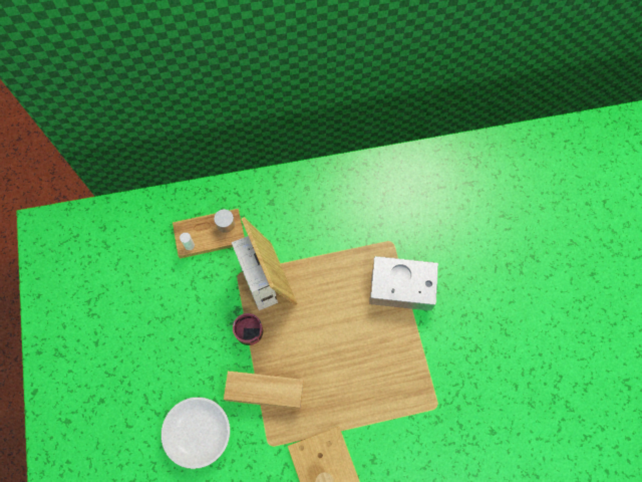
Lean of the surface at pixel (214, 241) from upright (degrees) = 90
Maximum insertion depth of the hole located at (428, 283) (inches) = 0.4
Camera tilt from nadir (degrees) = 20
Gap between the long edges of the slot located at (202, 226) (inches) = 0.5
